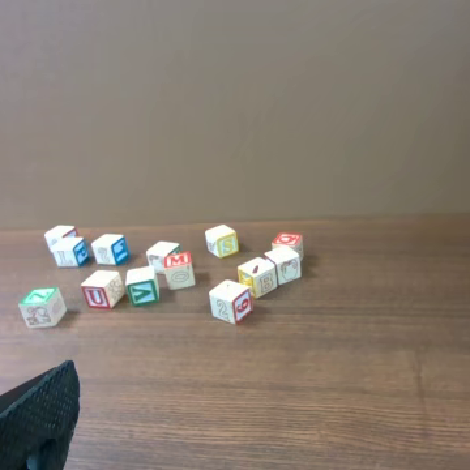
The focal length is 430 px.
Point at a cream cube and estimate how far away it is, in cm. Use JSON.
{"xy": [230, 295], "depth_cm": 41.5}
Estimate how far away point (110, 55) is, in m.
0.564
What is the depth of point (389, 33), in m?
0.520
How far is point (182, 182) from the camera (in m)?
0.637
